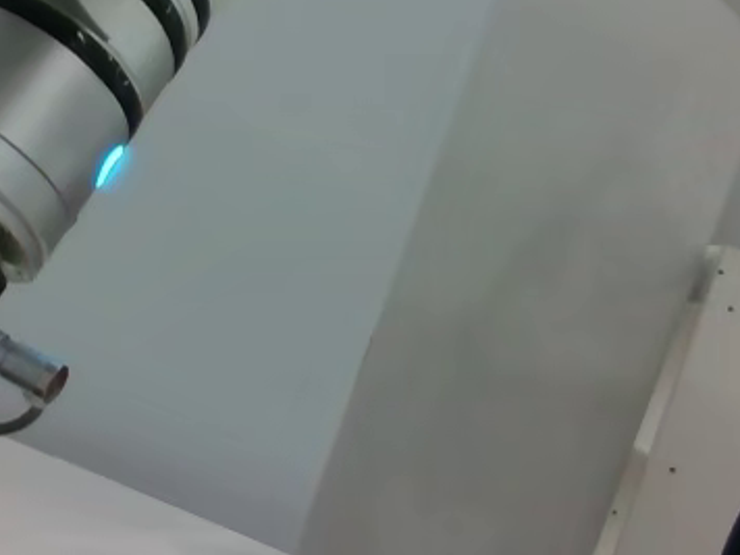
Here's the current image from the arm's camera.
Q: Estimate the distance from the camera to the point at x=684, y=514. [m] Round it.
A: 1.9m.
Q: Estimate the distance from the camera to the point at x=558, y=393. [m] Round it.
A: 1.9m.
Q: Estimate the distance from the camera to the point at x=84, y=333. [m] Round it.
A: 0.9m.
Q: Estimate the distance from the camera to the point at x=506, y=531. [m] Round it.
A: 1.9m.
